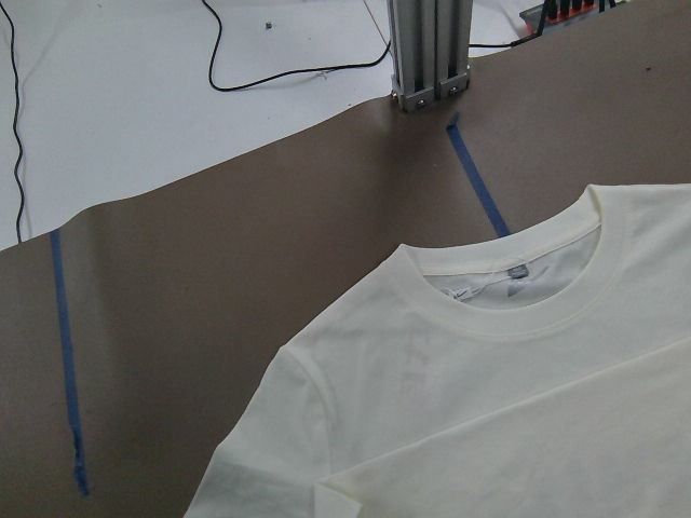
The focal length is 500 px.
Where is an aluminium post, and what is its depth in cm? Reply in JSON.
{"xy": [429, 54], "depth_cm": 41.8}
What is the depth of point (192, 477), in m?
0.393
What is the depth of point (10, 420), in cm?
43.5
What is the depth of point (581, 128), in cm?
44.3
